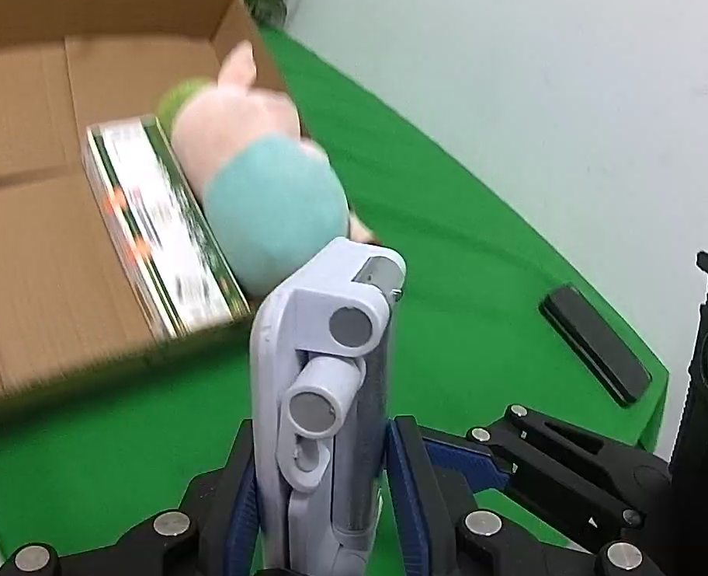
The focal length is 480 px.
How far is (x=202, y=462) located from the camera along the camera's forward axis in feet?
0.906

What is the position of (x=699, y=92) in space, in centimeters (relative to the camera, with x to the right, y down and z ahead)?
(46.0, -26.0, 47.1)

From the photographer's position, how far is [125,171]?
0.297 m

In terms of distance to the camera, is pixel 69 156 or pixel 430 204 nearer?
pixel 69 156

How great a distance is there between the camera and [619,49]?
1.757 feet

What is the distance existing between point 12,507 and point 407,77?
2.831ft

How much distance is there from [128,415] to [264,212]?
6.21 inches

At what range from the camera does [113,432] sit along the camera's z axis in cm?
26.6

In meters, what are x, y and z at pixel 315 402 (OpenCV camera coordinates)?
(-0.007, 0.021, 0.086)

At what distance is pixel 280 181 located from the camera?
28.6 centimetres

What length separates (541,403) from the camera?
0.441m

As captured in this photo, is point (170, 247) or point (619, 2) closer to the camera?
point (170, 247)

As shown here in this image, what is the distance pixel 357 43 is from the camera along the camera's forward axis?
88.7cm

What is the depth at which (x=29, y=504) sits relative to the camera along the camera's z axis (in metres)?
0.209

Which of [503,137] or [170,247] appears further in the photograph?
[503,137]

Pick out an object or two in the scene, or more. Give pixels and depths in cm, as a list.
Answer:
- white folding stand (321, 390): 8.5 cm
- green-printed carton (159, 228): 29.5 cm
- green cloth (407, 173): 68.1 cm
- plush pig (268, 173): 28.7 cm

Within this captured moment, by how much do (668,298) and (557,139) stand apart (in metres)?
0.285

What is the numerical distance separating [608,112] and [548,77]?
0.356ft
